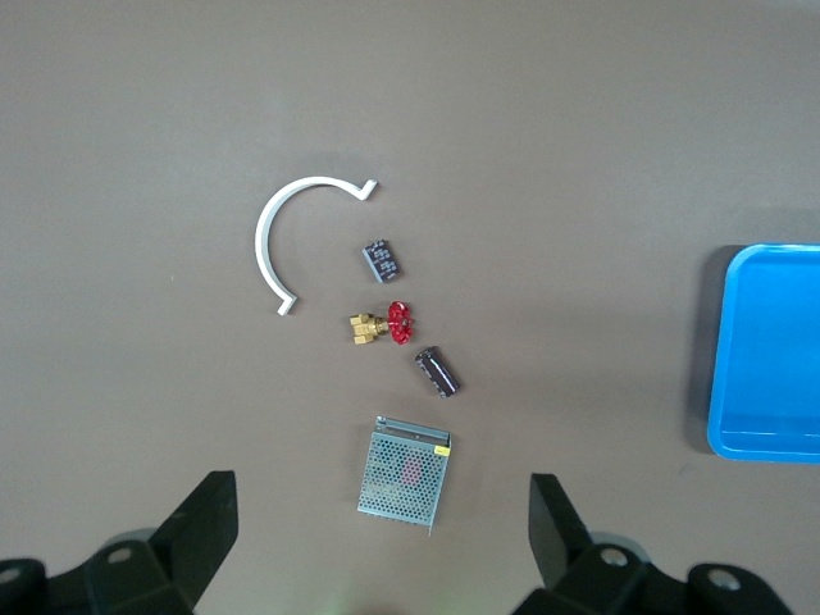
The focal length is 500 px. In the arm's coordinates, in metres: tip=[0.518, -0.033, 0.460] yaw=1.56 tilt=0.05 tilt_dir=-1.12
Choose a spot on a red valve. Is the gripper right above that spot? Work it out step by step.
Red valve: pixel (400, 320)
Going straight down, the gripper lands at: (423, 320)
Gap right in the picture ≈ -0.026 m
Gap up in the picture ≈ 0.006 m
Picture right, in the arm's axes = (cos(yaw), sin(yaw)) = (cos(1.56), sin(1.56)) = (0.011, 1.000)
Picture up, in the arm's axes = (-sin(yaw), cos(yaw)) = (-1.000, 0.011)
Move = gap right * picture right + gap up * picture up = -0.026 * (0.011, 1.000) + 0.006 * (-1.000, 0.011) = (-0.006, -0.026) m
New position = tip + move = (0.518, -0.033) + (-0.006, -0.026) = (0.512, -0.059) m
Length of the move = sqrt((-0.006)^2 + (-0.026)^2) = 0.027 m
Lined up (within 0.02 m)? 0.027 >= 0.02, so no
